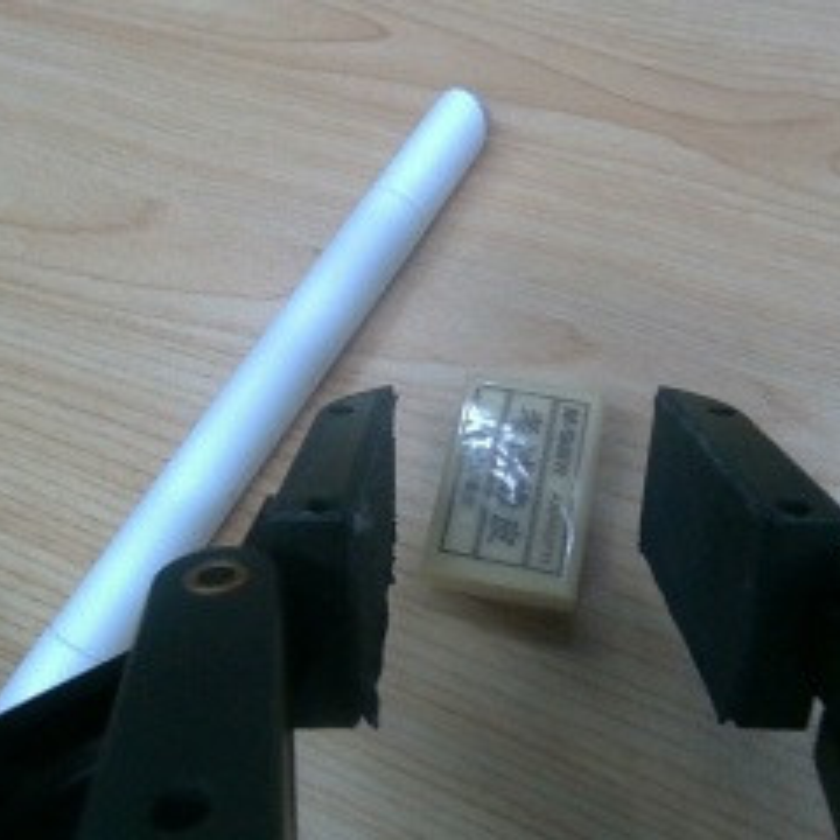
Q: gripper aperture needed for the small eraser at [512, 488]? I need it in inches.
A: My estimate is 0.8 in.
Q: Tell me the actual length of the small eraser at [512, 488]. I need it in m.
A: 0.033 m, roughly.
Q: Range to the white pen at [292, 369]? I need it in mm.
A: Looks like 127 mm.
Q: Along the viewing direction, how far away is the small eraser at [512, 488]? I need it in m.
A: The small eraser at [512, 488] sits about 0.112 m away.
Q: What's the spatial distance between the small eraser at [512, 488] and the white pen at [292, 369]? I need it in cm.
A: Somewhere around 4.3 cm.
